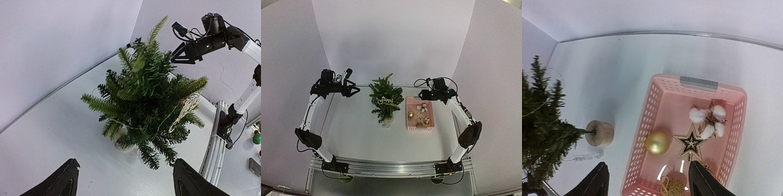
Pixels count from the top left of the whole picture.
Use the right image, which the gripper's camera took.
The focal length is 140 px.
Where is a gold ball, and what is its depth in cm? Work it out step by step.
Position in the image: (657, 142)
Edges: (652, 154), (662, 131)
Apparent span = √((662 − 652)² + (154 − 131)²) = 25 px
Actual span ≈ 5.6 cm
Depth = focal length × actual span / apparent span = 140 × 5.6 / 25 = 31.4 cm
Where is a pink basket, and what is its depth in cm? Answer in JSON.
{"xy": [646, 122], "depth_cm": 31.5}
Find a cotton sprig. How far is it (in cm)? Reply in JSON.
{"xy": [707, 120], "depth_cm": 31.0}
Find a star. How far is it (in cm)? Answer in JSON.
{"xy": [690, 143], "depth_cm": 31.6}
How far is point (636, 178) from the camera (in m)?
0.321
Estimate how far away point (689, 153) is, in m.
0.310
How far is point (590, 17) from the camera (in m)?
0.444
